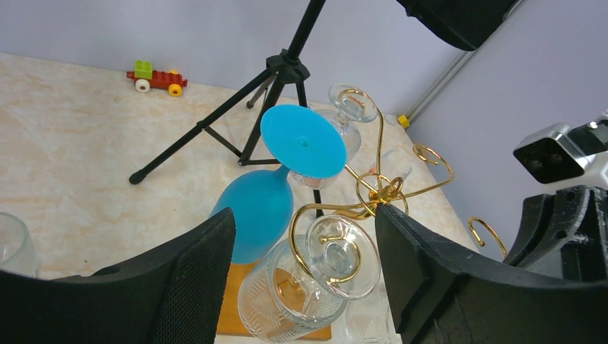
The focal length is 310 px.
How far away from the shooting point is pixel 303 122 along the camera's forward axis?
10.16 inches

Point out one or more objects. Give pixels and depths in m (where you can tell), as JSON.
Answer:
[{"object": "tripod", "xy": [276, 79], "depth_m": 0.478}, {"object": "blue glass", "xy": [269, 200]}]

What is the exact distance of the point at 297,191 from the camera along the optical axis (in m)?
0.68

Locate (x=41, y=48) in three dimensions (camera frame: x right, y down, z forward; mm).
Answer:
(-511, -236, 584)

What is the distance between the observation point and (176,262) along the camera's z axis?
8.2 centimetres

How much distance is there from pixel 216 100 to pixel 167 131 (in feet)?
0.54

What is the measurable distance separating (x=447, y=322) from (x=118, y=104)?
700 millimetres

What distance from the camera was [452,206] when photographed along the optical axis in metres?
0.90

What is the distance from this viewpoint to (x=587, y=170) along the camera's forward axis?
0.23 meters

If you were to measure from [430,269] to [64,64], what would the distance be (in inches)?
30.78

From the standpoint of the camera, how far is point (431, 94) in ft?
3.38

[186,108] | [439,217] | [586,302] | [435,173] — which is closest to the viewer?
[586,302]

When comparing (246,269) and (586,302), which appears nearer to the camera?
(586,302)

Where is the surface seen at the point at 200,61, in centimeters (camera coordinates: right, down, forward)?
(-25.0, -25.3, 70.8)

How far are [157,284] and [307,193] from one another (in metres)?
0.62

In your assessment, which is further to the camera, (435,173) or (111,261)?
(435,173)

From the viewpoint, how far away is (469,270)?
0.07 meters

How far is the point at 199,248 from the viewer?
98 millimetres
